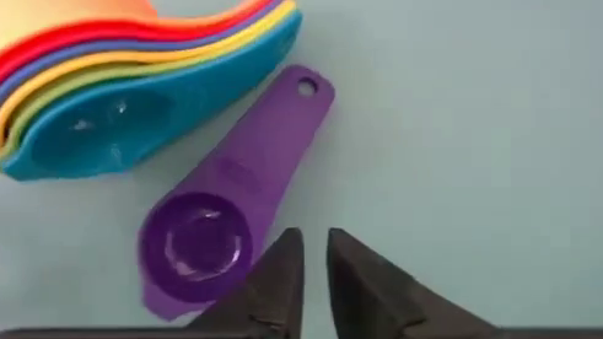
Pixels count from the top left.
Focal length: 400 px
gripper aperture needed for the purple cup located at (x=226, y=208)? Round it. The purple cup located at (x=226, y=208): about 0.05 m.
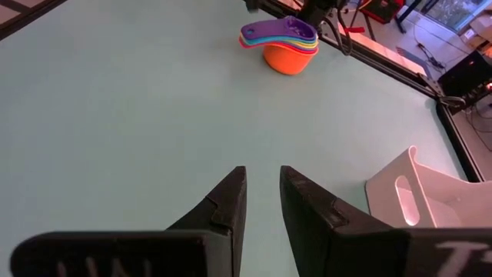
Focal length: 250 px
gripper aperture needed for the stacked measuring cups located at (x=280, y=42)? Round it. The stacked measuring cups located at (x=280, y=42): about 0.11 m.
